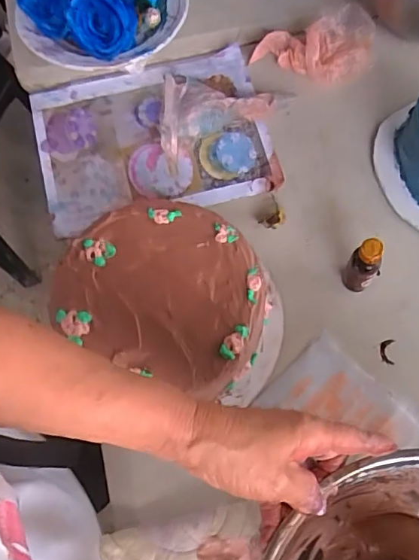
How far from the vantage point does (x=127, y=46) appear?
2.168 ft

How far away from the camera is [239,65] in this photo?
0.663 meters

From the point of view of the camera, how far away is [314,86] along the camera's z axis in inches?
24.88

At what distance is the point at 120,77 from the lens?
2.203 ft

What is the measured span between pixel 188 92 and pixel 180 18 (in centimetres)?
13.8

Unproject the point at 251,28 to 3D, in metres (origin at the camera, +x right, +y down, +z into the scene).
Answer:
(0.062, -0.343, 0.691)

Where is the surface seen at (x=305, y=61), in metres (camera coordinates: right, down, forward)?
(0.122, -0.274, 0.624)

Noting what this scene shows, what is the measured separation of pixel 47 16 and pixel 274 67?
29.0 centimetres

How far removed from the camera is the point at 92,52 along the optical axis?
664 mm

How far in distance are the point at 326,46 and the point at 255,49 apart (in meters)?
0.091

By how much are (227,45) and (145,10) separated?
0.364 feet

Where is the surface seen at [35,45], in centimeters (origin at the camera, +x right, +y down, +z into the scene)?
(-21.0, -29.5, 66.0)

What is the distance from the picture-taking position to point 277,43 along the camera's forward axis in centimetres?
64.6

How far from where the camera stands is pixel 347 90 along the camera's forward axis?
0.617 metres

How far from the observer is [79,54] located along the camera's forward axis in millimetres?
666

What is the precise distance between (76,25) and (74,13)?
0.014 m

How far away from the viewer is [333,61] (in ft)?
2.074
